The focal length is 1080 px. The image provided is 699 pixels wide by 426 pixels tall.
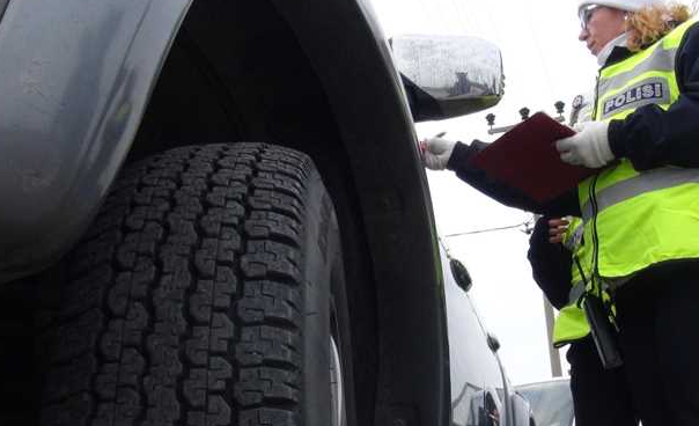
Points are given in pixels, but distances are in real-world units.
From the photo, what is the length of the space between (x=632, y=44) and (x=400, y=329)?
48.2 inches

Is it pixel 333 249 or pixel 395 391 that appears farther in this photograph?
pixel 395 391

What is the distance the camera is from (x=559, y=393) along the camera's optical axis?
23.8ft

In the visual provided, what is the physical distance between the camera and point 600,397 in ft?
8.93

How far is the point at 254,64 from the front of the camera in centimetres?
179

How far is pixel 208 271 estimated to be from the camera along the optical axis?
1251 millimetres

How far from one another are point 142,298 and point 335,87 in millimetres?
650

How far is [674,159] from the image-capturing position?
93.4 inches

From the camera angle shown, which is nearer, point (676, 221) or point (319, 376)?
point (319, 376)

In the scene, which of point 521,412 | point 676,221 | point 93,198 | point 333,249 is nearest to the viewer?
point 93,198

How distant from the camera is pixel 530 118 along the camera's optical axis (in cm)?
252

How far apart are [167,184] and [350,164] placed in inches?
22.1

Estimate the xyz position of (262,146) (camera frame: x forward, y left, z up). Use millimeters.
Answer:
(1529, 122, 93)

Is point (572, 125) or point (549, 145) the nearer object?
point (549, 145)

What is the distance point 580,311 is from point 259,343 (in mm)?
1701

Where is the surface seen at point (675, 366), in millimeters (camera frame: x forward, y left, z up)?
(2285, -705, -332)

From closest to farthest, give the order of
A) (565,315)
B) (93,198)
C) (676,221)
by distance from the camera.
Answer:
(93,198) < (676,221) < (565,315)

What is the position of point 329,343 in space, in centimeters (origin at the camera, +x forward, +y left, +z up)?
(133, 3, -16)

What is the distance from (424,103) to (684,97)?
2.14 feet

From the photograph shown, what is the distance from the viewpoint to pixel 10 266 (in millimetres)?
1034

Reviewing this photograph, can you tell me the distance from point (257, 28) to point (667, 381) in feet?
3.98

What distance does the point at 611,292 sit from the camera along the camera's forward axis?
8.21 ft

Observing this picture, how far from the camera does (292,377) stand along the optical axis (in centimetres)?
120
